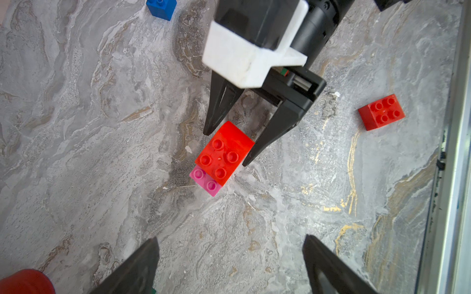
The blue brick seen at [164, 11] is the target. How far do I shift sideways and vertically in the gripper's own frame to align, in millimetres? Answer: Left 101 mm, up 151 mm
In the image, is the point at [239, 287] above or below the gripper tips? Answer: Below
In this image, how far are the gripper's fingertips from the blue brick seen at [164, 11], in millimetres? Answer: 308 mm
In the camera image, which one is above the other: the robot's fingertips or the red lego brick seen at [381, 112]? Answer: The red lego brick seen at [381, 112]
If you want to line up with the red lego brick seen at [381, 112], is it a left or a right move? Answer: Right
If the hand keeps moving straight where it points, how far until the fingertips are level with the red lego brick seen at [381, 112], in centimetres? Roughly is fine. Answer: 15 cm
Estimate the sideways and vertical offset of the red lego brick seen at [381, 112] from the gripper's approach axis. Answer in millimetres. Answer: Right 194 mm, up 33 mm
